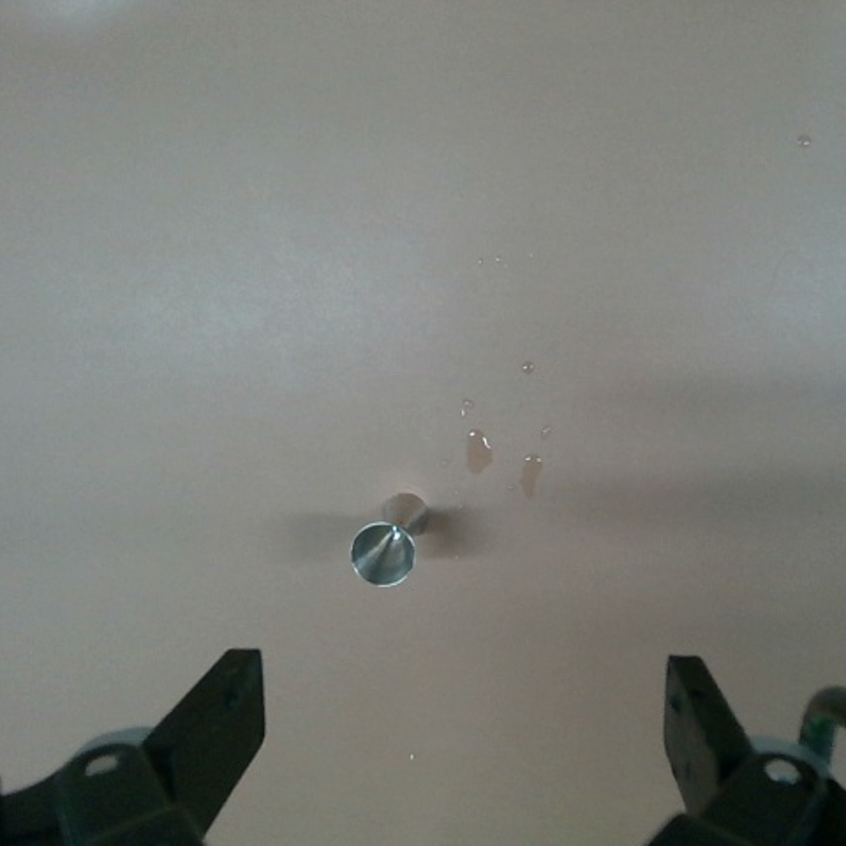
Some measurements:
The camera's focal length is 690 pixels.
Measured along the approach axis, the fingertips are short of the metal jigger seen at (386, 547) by 0.340 meters.
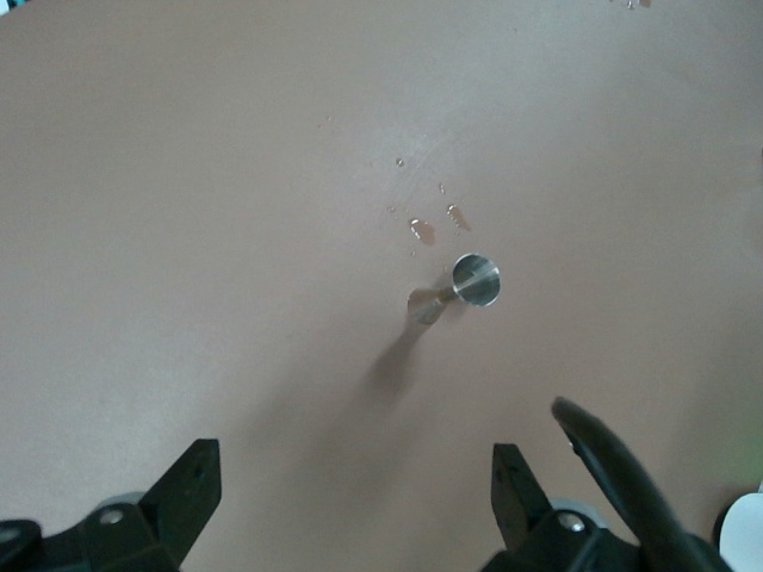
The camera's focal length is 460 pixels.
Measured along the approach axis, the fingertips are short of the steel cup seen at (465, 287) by 0.267 meters.
